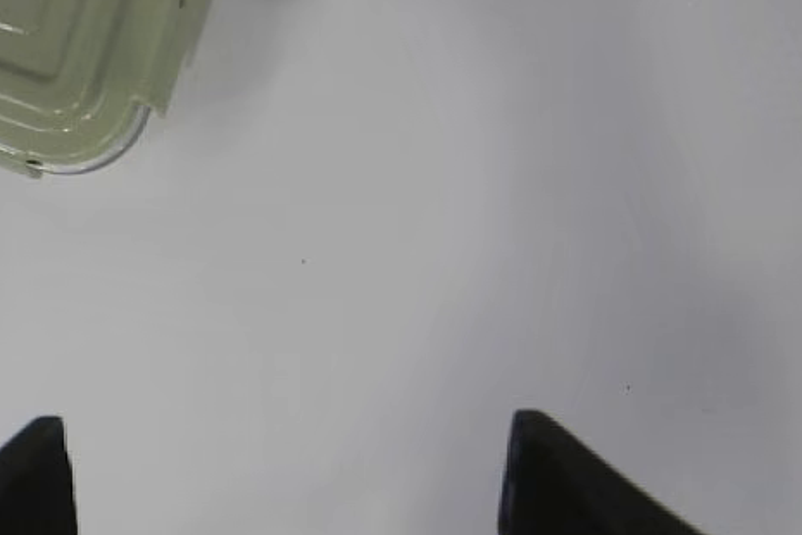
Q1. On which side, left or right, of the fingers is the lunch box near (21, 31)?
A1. left

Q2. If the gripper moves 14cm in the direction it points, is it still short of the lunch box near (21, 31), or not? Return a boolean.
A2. true

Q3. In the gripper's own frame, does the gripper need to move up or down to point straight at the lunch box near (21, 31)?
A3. up

